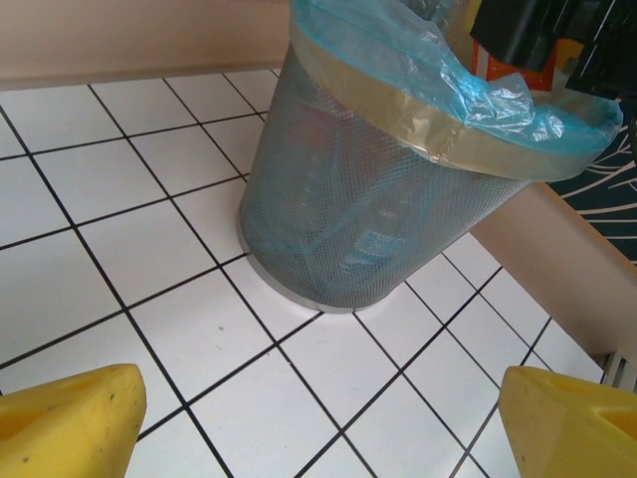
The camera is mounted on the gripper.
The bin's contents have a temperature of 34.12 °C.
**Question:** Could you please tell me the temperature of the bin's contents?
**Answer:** 34.12 °C

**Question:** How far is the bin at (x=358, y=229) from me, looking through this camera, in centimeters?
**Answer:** 31.6 centimeters

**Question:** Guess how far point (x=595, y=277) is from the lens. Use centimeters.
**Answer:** 58.6 centimeters

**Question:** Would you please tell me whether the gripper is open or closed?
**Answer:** It is open.

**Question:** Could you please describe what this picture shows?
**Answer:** A mesh waste bin lined with a translucent blue bag stands on a white tiled floor, with two yellow gripper fingers in the lower corners and a black object at the upper right.

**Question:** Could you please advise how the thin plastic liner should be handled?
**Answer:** Gently, to avoid tearing it.

